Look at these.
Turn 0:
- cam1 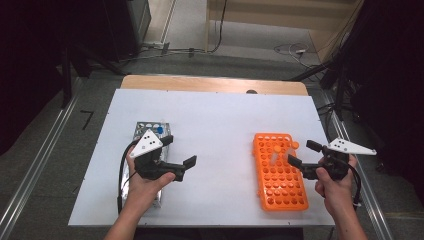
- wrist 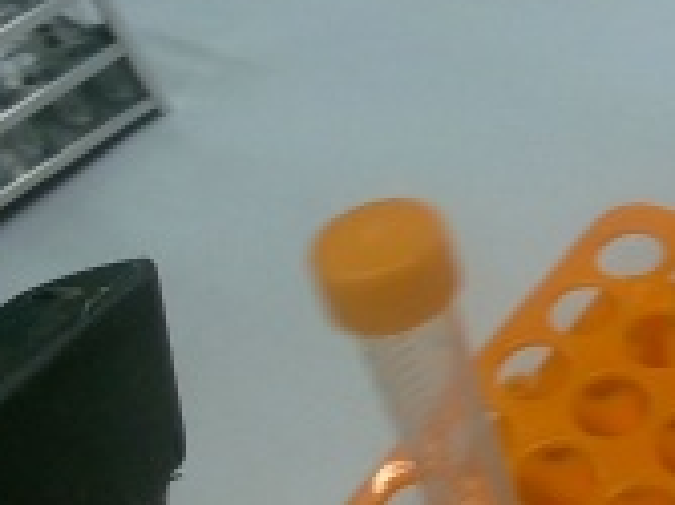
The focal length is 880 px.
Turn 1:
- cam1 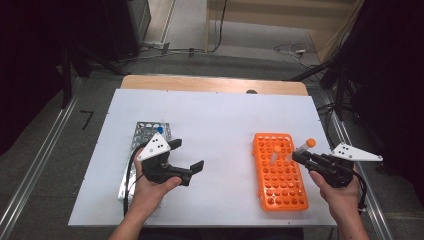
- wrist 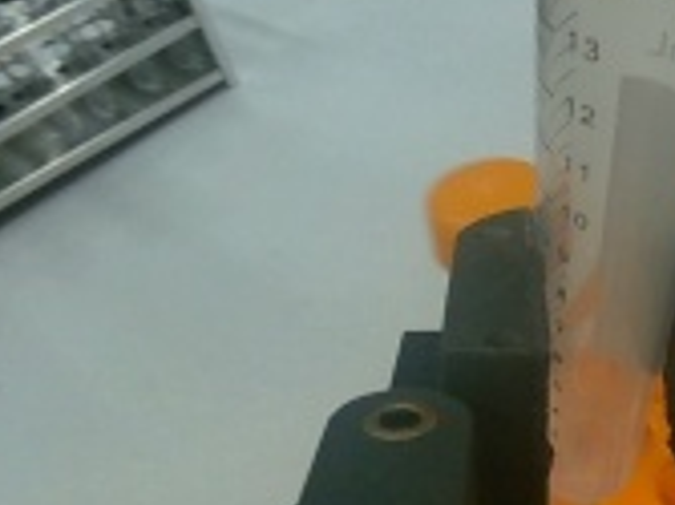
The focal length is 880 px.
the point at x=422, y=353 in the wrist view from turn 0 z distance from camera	0.134 metres
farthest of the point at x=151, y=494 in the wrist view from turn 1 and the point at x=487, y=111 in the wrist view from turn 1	the point at x=487, y=111 in the wrist view from turn 1
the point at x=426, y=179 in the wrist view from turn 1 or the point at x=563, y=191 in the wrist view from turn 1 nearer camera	the point at x=563, y=191 in the wrist view from turn 1
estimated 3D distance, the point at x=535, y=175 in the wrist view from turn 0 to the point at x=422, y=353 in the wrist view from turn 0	0.221 metres
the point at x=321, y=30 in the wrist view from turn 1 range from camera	0.504 metres
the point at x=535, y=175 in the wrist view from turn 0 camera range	0.340 metres
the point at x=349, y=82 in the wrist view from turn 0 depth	0.437 metres
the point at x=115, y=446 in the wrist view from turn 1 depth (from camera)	0.315 metres
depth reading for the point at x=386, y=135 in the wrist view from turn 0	0.394 metres
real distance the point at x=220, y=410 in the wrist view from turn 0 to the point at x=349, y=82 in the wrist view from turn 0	0.192 metres
